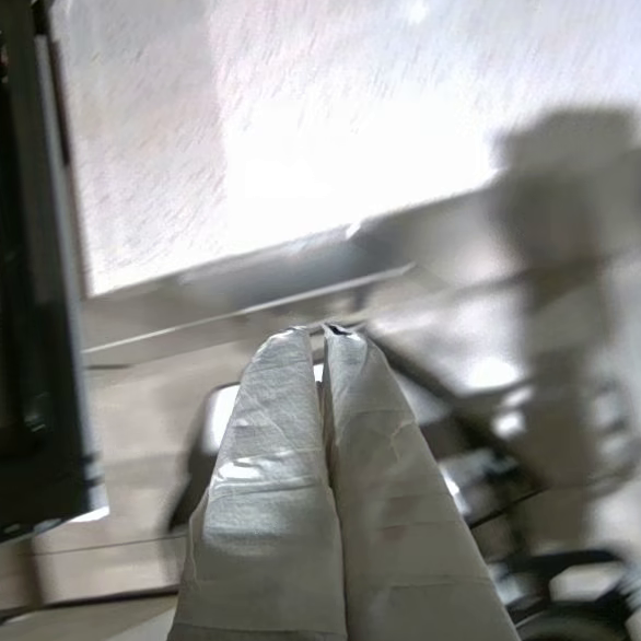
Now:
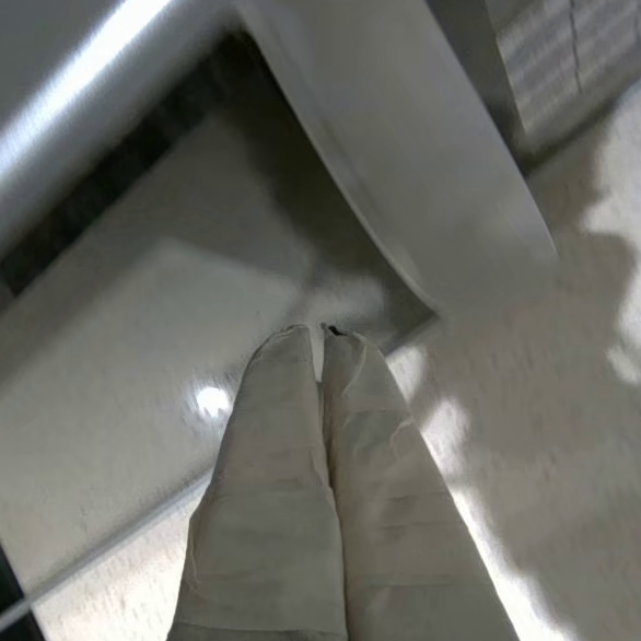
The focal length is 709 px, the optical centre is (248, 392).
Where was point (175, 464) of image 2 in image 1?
out of view
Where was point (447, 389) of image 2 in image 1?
out of view
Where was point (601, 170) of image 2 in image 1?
out of view
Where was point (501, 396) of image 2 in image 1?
out of view
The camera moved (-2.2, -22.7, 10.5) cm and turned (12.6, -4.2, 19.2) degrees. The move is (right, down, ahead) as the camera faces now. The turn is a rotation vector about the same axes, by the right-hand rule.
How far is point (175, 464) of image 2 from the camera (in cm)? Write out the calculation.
Same point in image 1: out of view, so can't triangulate
Depth by eye ≈ 40.6 cm
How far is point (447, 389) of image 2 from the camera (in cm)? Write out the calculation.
Same point in image 1: out of view, so can't triangulate
Depth by eye ≈ 33.1 cm
